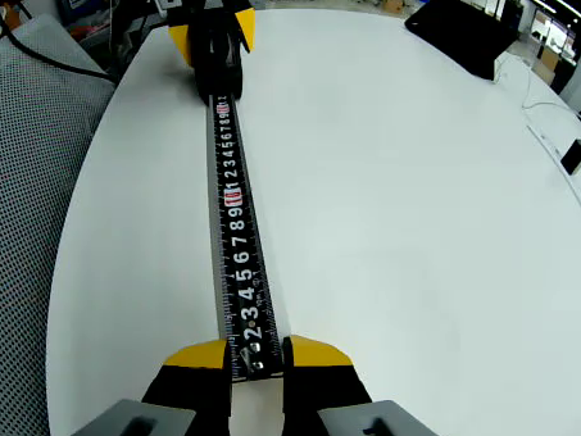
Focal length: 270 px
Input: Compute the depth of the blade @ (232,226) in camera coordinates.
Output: That's 15.6 cm.
